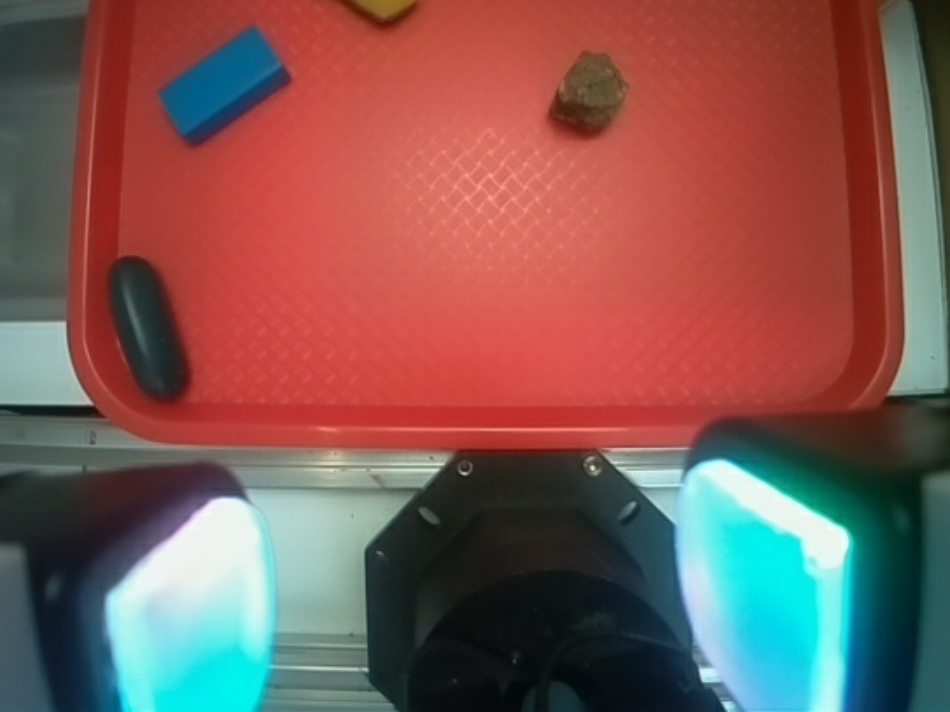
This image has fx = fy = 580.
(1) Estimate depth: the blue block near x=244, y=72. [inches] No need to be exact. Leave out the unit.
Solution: 11
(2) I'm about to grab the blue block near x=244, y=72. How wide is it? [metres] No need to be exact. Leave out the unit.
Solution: 0.03
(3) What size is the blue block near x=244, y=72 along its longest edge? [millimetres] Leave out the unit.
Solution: 59
